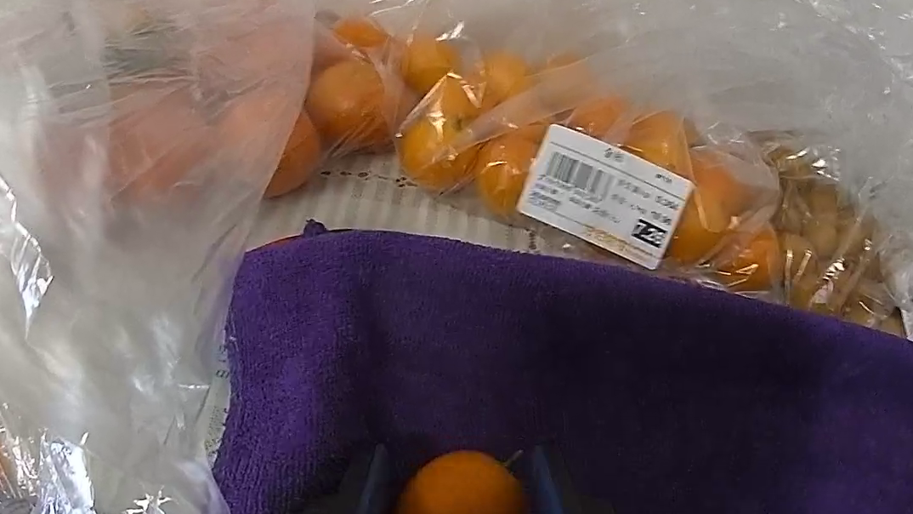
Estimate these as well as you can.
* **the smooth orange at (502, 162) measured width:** 1.9 centimetres
